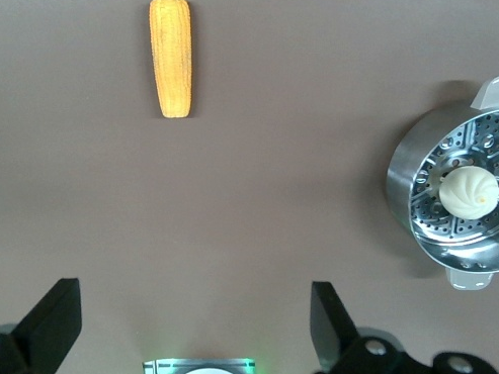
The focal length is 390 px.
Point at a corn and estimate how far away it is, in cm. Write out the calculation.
Location: (172, 56)
Edges: (151, 57), (191, 56)
Size in pixels = sqrt((191 - 151)^2 + (57 - 56)^2) = 40 px
Physical size ≈ 5.0 cm
Depth = focal length * physical size / size in pixels = 390 * 5.0 / 40 = 48.8 cm
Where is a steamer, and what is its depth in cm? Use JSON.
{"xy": [417, 169], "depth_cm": 50.3}
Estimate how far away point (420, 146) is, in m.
0.52
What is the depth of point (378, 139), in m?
0.57
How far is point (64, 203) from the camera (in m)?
0.60
